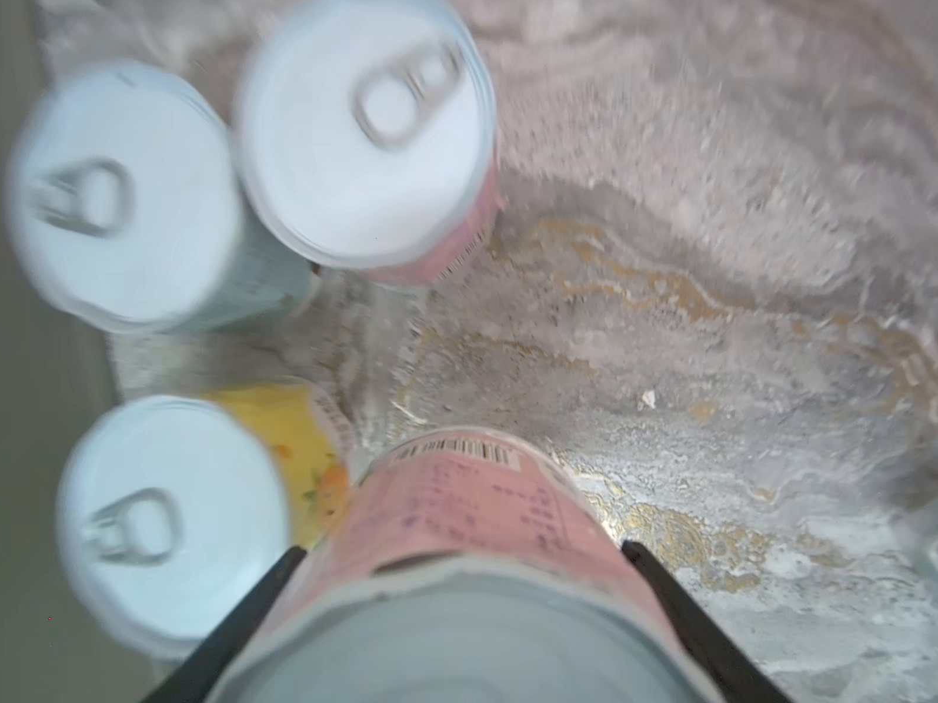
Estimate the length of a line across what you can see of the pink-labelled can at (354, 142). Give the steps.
True span ≈ 7.5 cm
Edge pixels: (237, 142), (495, 142)
Apparent span = 495 - 237 = 258 px
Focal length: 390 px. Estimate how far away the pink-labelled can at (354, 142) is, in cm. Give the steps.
Distance from the camera = focal length · true span / apparent span = 390 · 7.5 / 258 = 11.3 cm
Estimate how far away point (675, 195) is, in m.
0.159
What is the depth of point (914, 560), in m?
0.153
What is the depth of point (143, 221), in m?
0.121
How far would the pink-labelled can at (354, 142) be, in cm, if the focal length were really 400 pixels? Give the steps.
Distance from the camera = focal length · true span / apparent span = 400 · 7.5 / 258 = 11.6 cm
